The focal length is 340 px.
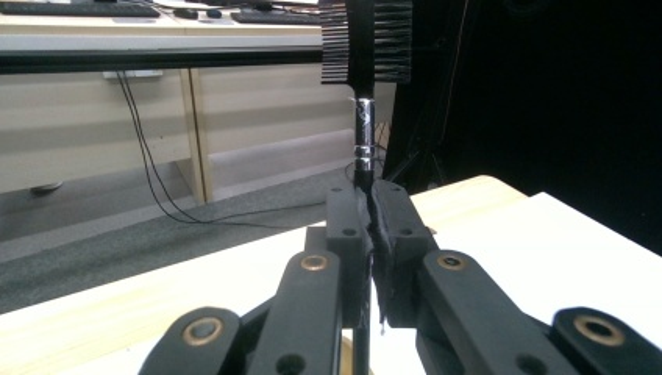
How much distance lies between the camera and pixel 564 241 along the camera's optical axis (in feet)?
1.480

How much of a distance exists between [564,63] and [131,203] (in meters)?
1.657

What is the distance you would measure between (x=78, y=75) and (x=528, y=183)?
1.465m

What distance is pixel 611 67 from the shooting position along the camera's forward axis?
0.849 meters

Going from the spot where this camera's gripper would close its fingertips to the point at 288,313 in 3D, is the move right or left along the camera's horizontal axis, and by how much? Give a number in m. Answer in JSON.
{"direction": "left", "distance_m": 0.017}

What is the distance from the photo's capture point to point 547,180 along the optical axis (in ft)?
3.491

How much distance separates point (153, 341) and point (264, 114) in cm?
127.5

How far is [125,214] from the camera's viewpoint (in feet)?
4.564

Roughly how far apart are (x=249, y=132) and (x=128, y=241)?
0.636 meters

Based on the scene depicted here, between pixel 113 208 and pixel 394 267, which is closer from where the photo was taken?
pixel 394 267

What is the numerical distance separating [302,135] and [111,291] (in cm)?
134.9

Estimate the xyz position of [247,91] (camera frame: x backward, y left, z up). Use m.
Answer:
(-1.370, 0.340, 0.389)

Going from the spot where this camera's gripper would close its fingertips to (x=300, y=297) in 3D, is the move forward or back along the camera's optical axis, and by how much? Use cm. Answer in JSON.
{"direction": "back", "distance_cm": 5.2}

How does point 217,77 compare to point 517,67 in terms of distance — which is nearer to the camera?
point 517,67

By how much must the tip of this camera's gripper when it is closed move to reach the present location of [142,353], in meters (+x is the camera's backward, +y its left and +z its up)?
(-0.155, 0.161, -0.126)

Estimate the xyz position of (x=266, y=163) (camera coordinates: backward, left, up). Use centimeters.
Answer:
(-177.9, 34.3, 12.8)

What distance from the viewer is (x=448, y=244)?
1.382ft

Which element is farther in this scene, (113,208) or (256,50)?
(113,208)

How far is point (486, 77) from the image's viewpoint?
4.005 ft

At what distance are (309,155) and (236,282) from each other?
1570 mm

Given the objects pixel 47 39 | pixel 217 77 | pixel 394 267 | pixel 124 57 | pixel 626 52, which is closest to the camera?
pixel 394 267

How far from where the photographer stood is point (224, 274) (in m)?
0.371

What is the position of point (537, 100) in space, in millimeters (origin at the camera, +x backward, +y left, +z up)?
(-1049, -643, 271)

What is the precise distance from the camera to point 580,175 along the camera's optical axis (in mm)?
964

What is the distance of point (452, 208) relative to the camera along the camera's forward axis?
523 millimetres

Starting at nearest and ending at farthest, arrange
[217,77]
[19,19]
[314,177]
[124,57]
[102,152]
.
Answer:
1. [124,57]
2. [19,19]
3. [102,152]
4. [217,77]
5. [314,177]

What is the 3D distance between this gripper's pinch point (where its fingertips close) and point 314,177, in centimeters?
169.0
